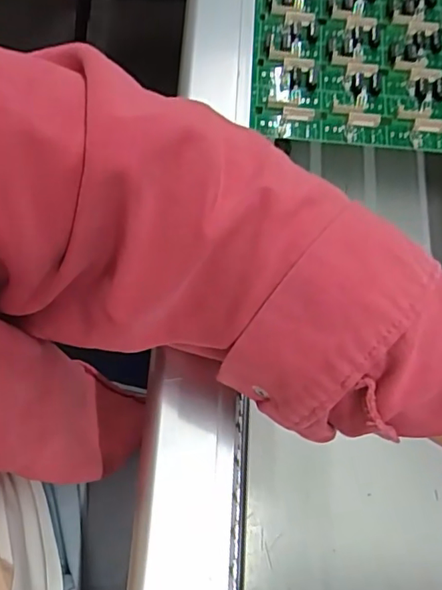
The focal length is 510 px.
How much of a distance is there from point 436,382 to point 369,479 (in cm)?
21.1

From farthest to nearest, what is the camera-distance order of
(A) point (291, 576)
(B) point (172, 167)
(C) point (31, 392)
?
(A) point (291, 576) > (C) point (31, 392) > (B) point (172, 167)

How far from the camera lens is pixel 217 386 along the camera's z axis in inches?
10.97

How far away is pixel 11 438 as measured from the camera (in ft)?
0.72

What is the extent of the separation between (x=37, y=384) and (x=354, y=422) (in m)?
0.15

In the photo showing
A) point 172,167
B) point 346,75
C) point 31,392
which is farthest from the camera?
point 346,75

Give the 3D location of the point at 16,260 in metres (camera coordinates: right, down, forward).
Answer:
(-0.070, -0.011, 0.171)

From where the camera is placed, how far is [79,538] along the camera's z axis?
37.3cm

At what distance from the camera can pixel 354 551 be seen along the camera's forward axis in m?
0.35

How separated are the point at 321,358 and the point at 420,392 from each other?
37 mm

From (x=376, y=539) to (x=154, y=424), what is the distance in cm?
20.3

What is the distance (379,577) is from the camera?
13.63 inches

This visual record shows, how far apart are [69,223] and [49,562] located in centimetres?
26.7

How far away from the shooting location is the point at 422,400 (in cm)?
19.6

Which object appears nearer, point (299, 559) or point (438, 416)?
point (438, 416)

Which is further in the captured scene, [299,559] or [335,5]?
[335,5]

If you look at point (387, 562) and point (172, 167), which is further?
point (387, 562)

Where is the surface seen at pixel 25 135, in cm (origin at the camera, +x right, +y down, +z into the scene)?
(-6.3, -4.8, 16.4)

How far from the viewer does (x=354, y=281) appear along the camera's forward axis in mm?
195

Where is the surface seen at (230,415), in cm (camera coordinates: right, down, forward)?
(0.4, 7.0, 28.5)

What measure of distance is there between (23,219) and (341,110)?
27.4 cm

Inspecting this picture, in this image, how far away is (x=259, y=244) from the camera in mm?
195

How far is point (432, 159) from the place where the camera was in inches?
20.03
